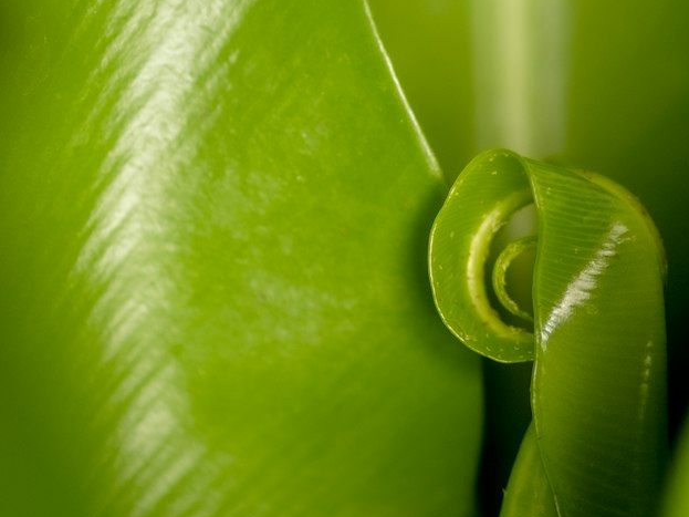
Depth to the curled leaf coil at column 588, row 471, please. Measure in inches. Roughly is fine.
around 7 inches
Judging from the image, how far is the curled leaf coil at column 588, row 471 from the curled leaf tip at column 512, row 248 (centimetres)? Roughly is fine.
around 2 centimetres
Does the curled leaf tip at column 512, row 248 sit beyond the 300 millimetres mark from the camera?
no
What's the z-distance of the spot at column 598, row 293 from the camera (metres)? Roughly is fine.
around 0.19 metres
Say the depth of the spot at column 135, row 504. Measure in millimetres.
around 203 millimetres
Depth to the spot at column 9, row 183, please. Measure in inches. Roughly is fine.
around 8 inches
